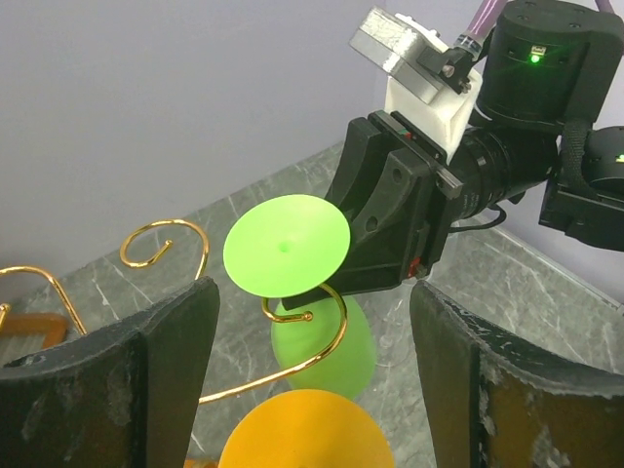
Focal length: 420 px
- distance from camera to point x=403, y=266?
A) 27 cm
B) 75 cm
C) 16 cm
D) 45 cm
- A
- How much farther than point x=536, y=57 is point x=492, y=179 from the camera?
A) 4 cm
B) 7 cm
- A
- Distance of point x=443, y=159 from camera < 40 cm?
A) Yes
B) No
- A
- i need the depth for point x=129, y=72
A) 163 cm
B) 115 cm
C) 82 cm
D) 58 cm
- D
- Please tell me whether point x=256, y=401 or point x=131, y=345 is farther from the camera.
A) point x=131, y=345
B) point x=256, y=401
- B
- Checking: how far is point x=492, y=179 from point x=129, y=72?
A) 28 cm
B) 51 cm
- B
